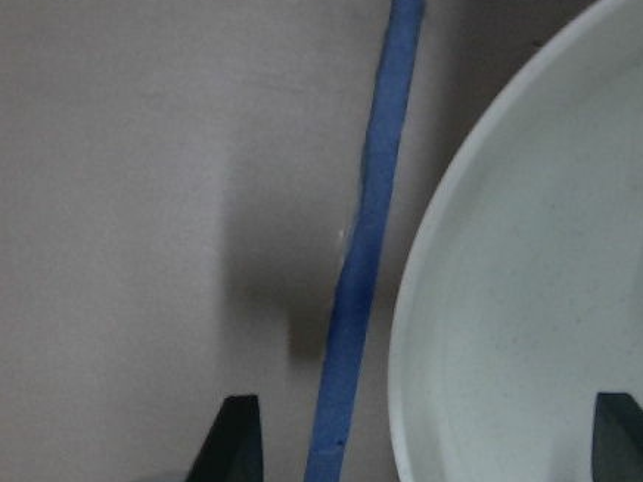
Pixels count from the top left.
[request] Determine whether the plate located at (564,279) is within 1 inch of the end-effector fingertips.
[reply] No
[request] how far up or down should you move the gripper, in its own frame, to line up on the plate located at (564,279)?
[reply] Up by 1.1 inches
